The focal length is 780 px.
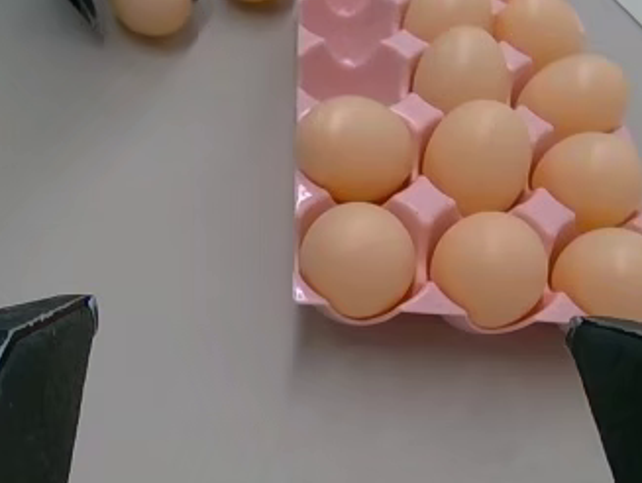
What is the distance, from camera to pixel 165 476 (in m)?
0.232

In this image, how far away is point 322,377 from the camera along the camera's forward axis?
10.39 inches

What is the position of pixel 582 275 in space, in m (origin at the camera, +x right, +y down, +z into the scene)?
(0.088, 0.012, 0.266)

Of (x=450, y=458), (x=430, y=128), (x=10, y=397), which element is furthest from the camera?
(x=430, y=128)

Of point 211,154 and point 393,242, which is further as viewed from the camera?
point 211,154

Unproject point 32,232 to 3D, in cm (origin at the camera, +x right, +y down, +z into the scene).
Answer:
(-11.1, -0.3, 29.3)

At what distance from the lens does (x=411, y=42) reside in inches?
13.64

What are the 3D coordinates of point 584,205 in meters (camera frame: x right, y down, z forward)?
(0.097, -0.013, 0.293)

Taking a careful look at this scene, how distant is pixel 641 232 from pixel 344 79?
0.139 metres

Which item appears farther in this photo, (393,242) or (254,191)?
(254,191)

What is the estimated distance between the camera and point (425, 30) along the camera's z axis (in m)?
0.354

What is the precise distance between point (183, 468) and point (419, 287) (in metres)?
0.099

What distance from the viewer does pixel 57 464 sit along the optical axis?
0.084 meters

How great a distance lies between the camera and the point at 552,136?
32.3cm

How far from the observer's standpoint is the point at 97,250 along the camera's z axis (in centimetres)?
29.0

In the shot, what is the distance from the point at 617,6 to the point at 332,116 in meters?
0.263

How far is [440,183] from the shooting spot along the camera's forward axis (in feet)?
0.969

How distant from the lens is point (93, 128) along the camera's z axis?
13.26 inches

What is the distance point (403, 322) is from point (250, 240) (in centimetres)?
6.8

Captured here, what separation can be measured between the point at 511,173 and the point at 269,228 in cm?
9.5

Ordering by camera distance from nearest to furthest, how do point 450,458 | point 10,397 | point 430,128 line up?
point 10,397, point 450,458, point 430,128

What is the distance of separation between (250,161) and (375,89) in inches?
2.48

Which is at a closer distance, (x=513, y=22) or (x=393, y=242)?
(x=393, y=242)
